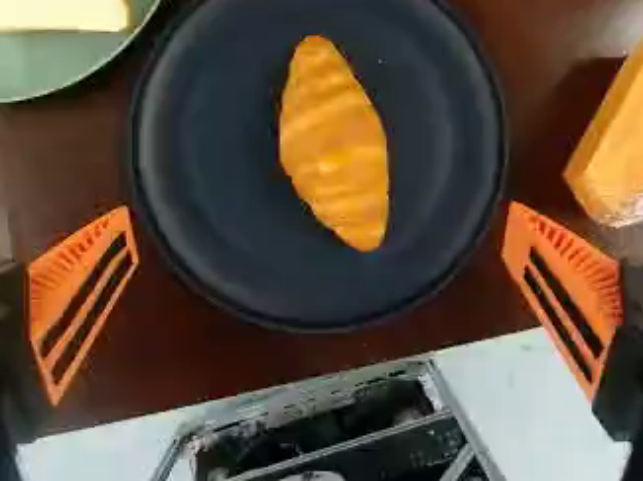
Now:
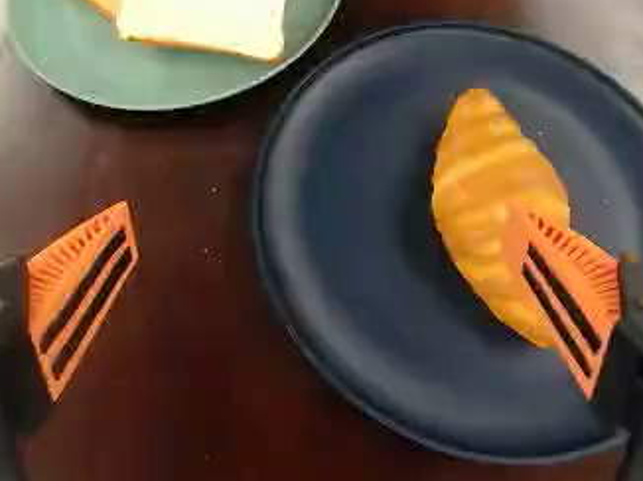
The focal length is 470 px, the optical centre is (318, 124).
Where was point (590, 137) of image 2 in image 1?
[422, 59]
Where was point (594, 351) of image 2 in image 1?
on the gripper
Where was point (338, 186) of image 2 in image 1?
[202, 142]
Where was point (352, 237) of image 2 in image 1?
[219, 185]
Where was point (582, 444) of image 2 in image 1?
[390, 312]
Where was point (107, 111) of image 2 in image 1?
out of view
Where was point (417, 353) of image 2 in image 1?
[275, 267]
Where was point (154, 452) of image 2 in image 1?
[100, 358]
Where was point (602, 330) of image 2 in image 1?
on the gripper
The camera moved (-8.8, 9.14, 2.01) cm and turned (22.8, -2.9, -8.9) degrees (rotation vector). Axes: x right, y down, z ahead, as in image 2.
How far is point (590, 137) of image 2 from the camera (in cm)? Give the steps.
Match in image 1: (422, 59)
Lens distortion: small
Corrected for the turn = (422, 59) rotated by (-22.8, 2.9, 8.9) degrees = (445, 269)
Disparity in x = 445 - 590 = -145 px
Pixels from centre = 445 - 318 = 127 px
Depth = (focal length · move right - pixels from centre · move ahead) / disparity = (470 · (-8.8) - 127 · 2.01) / (-145) = (-4136 - 255.27) / (-145) = -4391.27 / (-145) = 30.3 cm
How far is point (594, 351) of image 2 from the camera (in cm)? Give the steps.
Match in image 1: it moves with the camera, so can't triangulate
Estimated depth ≈ 12.2 cm
